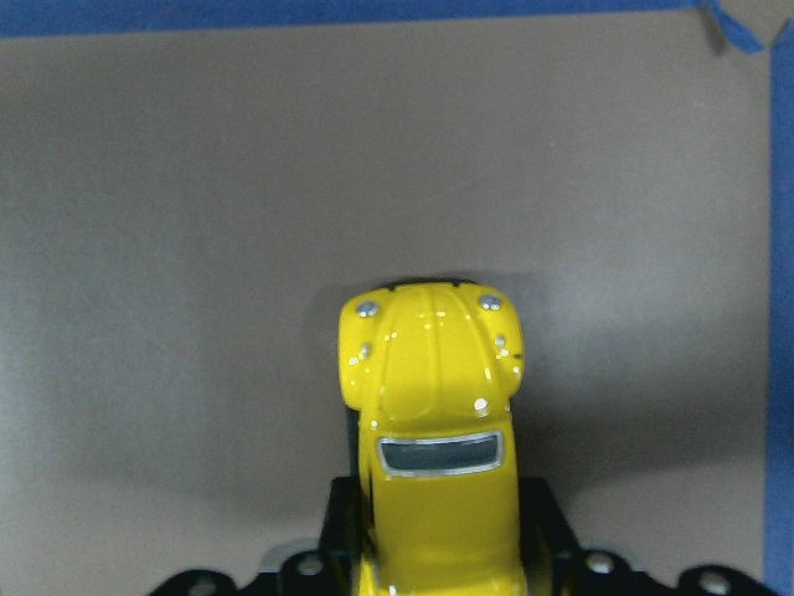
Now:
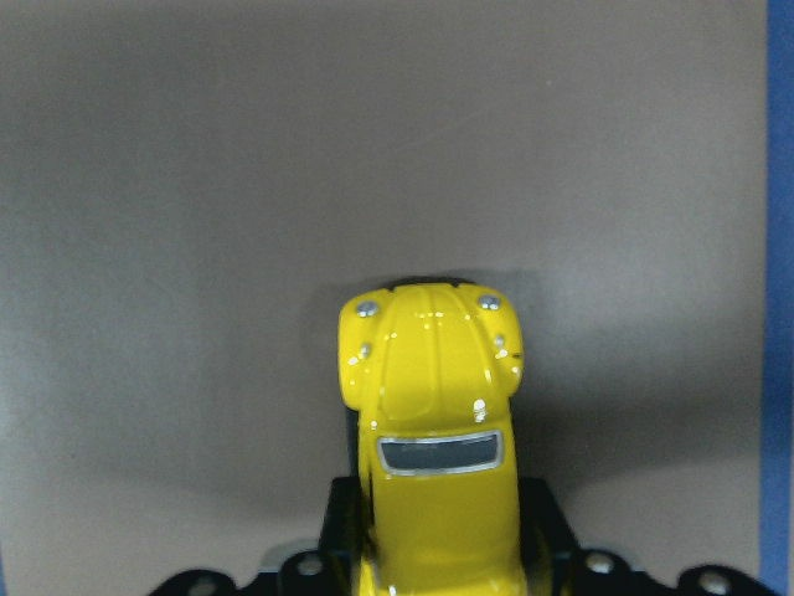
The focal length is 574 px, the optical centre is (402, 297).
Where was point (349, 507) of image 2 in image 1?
on the gripper
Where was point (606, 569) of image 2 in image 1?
on the gripper
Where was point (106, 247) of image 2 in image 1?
[107, 306]
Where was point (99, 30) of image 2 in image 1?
[100, 88]
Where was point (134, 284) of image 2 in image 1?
[136, 343]
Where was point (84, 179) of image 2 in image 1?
[85, 238]
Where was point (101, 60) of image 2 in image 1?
[101, 118]
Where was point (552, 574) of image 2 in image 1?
on the gripper
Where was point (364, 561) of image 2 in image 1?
on the gripper
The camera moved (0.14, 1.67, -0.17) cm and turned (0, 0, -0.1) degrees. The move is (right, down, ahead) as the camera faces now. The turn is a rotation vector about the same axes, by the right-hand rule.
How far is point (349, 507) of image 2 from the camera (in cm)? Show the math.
Same point in image 1: it moves with the camera, so can't triangulate
Estimated depth ≈ 13.5 cm
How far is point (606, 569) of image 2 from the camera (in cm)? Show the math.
Same point in image 1: it moves with the camera, so can't triangulate
Estimated depth ≈ 11.0 cm
